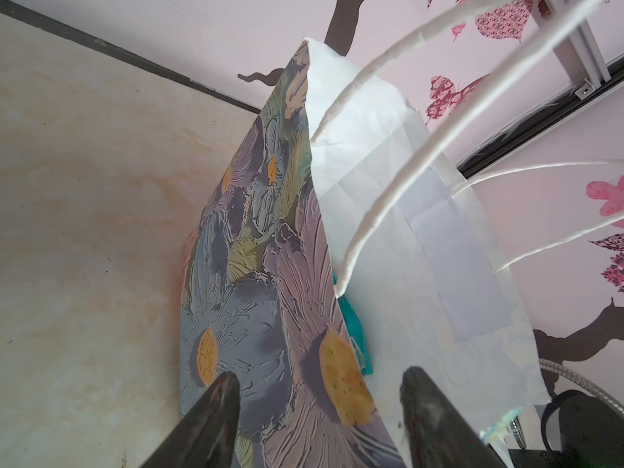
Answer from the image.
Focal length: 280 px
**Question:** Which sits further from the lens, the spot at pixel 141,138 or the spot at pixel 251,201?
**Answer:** Farther: the spot at pixel 141,138

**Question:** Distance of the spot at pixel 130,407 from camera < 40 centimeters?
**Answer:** Yes

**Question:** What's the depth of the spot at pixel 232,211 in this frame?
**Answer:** 21.1 centimeters, roughly.

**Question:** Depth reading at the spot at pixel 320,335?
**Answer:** About 11.4 centimeters.

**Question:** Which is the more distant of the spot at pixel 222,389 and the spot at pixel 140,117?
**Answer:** It's the spot at pixel 140,117.

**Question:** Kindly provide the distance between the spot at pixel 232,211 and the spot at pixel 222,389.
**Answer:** My estimate is 14.3 centimeters.

